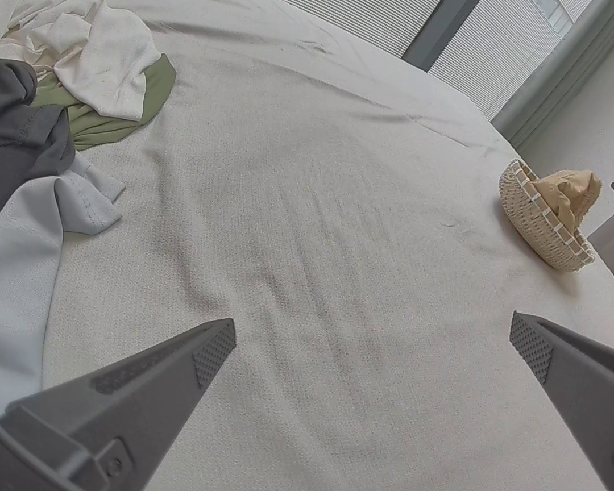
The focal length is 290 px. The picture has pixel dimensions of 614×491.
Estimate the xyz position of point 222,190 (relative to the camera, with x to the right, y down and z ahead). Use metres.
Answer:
(-0.080, -0.048, 0.270)

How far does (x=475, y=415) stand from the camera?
0.768 ft

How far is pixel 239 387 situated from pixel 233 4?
76.4 cm

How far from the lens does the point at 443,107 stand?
83.1 cm

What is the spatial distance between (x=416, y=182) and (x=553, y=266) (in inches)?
12.60

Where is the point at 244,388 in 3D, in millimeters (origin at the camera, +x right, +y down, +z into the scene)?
(-42, 93, 189)

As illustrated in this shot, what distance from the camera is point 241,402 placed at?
0.601 ft

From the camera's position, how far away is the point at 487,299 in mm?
337

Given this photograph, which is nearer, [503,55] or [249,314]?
[249,314]

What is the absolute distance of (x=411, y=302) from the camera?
11.42 inches

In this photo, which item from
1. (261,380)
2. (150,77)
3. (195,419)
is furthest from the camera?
(150,77)

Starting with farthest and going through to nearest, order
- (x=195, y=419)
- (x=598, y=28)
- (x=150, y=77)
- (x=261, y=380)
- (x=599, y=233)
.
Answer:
(x=599, y=233)
(x=598, y=28)
(x=150, y=77)
(x=261, y=380)
(x=195, y=419)

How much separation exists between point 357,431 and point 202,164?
25.9 centimetres

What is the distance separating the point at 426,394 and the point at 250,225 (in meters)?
0.211

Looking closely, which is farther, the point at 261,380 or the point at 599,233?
the point at 599,233

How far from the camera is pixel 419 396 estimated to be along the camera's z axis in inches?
9.10

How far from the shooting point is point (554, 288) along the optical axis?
0.414 m

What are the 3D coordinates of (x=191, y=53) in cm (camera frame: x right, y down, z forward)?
(-18.0, -26.4, 36.2)

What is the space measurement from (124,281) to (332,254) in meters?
0.175

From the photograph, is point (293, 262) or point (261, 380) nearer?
point (261, 380)

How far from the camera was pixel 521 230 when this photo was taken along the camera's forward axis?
430mm

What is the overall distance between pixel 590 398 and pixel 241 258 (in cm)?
23.0

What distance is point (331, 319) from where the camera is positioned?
0.246 m
